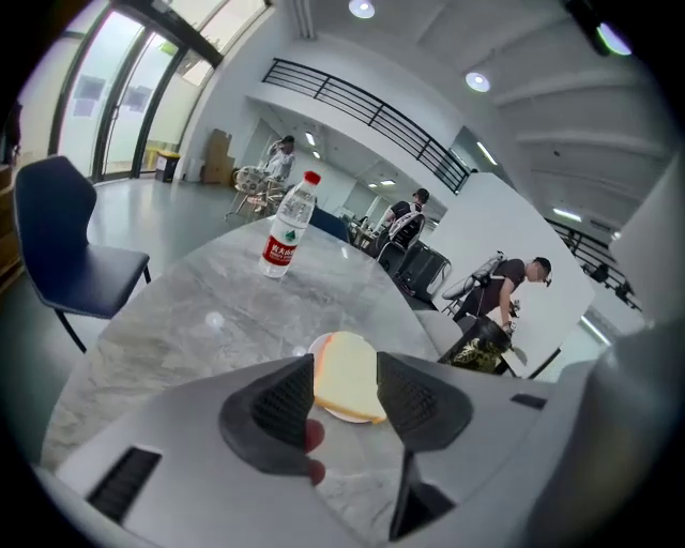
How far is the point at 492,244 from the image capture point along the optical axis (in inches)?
96.40

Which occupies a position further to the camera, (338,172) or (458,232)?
(338,172)

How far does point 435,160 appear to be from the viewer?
3.360 m

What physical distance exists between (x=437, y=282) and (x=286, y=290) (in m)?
3.521

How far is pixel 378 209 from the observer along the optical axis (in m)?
5.497

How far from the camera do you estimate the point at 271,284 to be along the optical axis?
31.4 cm

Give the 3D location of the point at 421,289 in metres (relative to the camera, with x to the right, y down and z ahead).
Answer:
(1.657, 0.321, 3.237)

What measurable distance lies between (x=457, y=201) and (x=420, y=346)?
4.686 meters

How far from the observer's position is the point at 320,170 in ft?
16.411

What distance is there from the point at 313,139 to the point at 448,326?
552.7 centimetres

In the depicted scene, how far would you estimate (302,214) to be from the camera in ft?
0.920

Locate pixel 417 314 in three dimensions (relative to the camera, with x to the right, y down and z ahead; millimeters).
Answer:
(358, 191, 722)

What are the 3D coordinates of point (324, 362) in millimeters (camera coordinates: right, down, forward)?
(-27, 128, 216)

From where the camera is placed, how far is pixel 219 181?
122.04 inches

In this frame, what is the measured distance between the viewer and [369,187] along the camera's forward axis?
537.3cm

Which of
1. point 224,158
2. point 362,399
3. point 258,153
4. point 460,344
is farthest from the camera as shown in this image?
point 258,153

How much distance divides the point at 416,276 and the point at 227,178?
5.179m

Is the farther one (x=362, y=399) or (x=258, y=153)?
(x=258, y=153)

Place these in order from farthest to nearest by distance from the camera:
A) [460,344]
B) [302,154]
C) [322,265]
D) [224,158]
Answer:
[302,154] → [224,158] → [322,265] → [460,344]

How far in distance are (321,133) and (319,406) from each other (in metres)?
5.054

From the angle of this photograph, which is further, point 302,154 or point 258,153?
point 302,154

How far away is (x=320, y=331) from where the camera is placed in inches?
11.09

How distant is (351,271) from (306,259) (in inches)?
7.43
